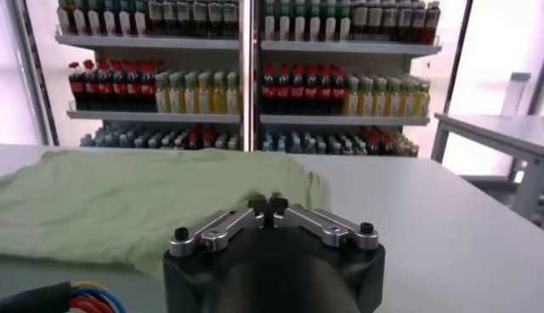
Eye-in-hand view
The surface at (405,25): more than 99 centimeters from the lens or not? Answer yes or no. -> yes
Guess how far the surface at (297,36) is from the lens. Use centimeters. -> 134.3 centimeters
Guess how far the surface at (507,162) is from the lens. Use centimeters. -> 204.5 centimeters
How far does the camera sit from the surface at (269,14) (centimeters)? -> 131.9 centimeters
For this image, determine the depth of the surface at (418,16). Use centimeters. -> 130.1 centimeters
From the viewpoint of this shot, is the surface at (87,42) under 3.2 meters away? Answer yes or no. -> yes
